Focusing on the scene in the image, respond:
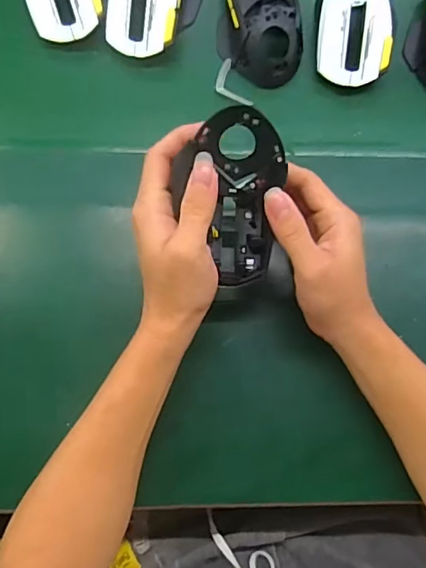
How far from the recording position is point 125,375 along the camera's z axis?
34.1 centimetres

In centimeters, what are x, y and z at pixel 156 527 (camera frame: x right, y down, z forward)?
(-6.2, 27.0, 52.3)

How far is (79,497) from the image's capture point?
0.331 meters

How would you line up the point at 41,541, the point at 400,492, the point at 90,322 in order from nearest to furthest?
the point at 41,541, the point at 400,492, the point at 90,322

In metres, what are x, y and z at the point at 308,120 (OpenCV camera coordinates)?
(0.088, -0.146, 0.461)

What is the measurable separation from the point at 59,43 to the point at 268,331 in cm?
31.1

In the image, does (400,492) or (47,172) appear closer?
(400,492)

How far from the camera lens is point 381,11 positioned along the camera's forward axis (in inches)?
17.43

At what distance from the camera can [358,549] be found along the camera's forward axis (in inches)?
19.36

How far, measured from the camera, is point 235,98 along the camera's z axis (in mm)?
460

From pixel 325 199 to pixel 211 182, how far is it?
86 millimetres

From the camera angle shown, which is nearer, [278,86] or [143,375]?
[143,375]

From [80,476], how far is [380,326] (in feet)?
0.780

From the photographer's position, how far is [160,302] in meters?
0.339

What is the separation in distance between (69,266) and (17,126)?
132 millimetres

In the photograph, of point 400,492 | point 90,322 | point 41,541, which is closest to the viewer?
point 41,541

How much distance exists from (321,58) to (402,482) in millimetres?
372

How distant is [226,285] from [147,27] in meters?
0.244

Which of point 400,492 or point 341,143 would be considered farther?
point 341,143

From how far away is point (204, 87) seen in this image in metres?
0.465

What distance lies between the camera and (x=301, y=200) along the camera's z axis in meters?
0.365

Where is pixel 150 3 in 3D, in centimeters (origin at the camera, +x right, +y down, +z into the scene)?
(-5.1, -23.4, 44.8)

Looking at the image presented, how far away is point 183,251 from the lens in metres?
0.318
